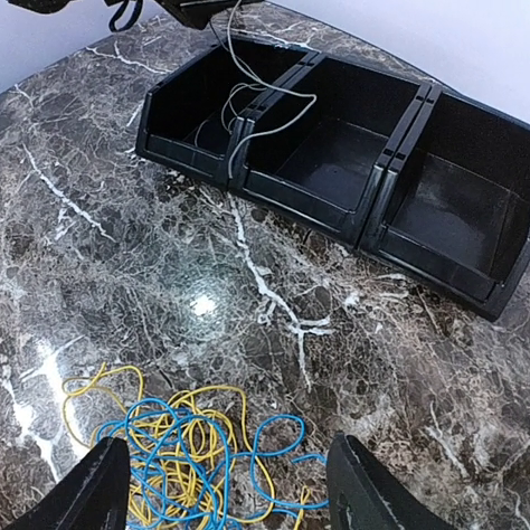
Operator: If the image is split into two equal columns numbered 0 and 1 from the right, which holds the marble, column 0 or column 1?
(1) column 1 (2) column 0
Robot: 1
Operator: Which side edge of the frame is the marble farthest from: right or left?
(1) right (2) left
Robot: 1
